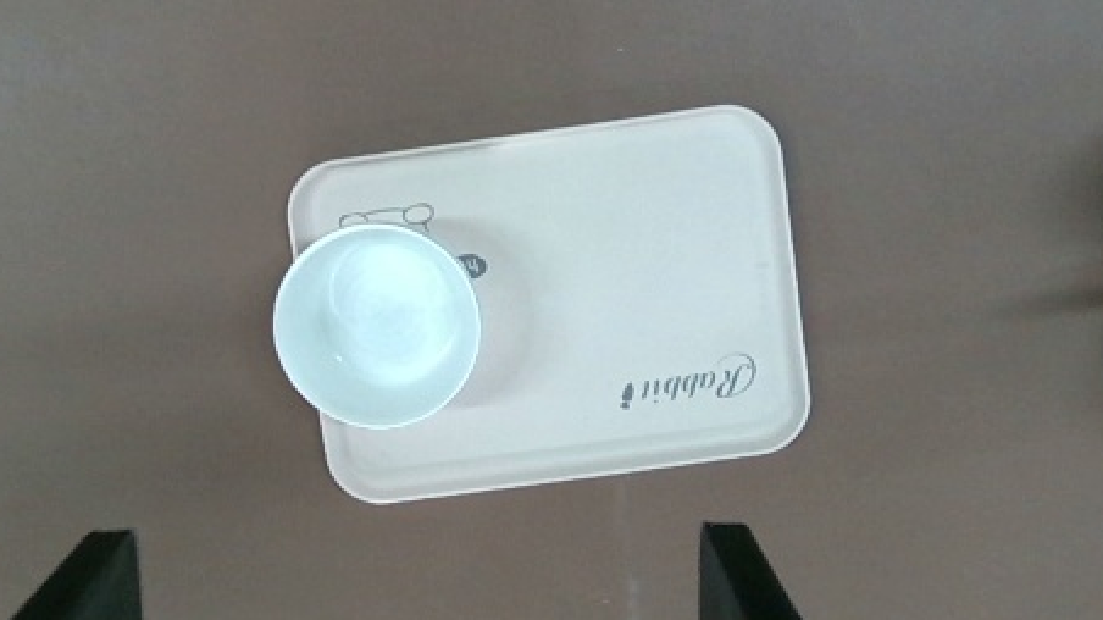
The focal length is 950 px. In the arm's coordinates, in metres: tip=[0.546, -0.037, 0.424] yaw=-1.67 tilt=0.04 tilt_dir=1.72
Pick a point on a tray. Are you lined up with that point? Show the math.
Tray: at (625, 250)
Going straight down, the gripper lands at: (497, 218)
Gap right in the picture ≈ 0.079 m
Gap up in the picture ≈ -0.020 m
Picture right, in the arm's axes = (cos(yaw), sin(yaw)) = (cos(-1.67), sin(-1.67)) = (-0.099, -0.995)
Picture up, in the arm's axes = (-sin(yaw), cos(yaw)) = (0.995, -0.099)
Move = gap right × picture right + gap up × picture up = 0.079 × (-0.099, -0.995) + (-0.020) × (0.995, -0.099) = (-0.028, -0.077) m
New position = tip + move = (0.546, -0.037) + (-0.028, -0.077) = (0.518, -0.114) m
Distance to move = √((-0.028)² + (-0.077)²) = 0.082 m
Lined up (within 0.02 m)? 0.082 ≥ 0.02, so no
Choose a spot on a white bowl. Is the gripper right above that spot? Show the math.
White bowl: at (374, 303)
Going straight down, the gripper lands at: (497, 218)
Gap right in the picture ≈ -0.075 m
Gap up in the picture ≈ -0.050 m
Picture right, in the arm's axes = (cos(yaw), sin(yaw)) = (cos(-1.67), sin(-1.67)) = (-0.099, -0.995)
Picture up, in the arm's axes = (-sin(yaw), cos(yaw)) = (0.995, -0.099)
Move = gap right × picture right + gap up × picture up = -0.075 × (-0.099, -0.995) + (-0.050) × (0.995, -0.099) = (-0.042, 0.080) m
New position = tip + move = (0.546, -0.037) + (-0.042, 0.080) = (0.504, 0.043) m
Distance to move = √((-0.042)² + 0.080²) = 0.090 m
Lined up (within 0.02 m)? 0.090 ≥ 0.02, so no
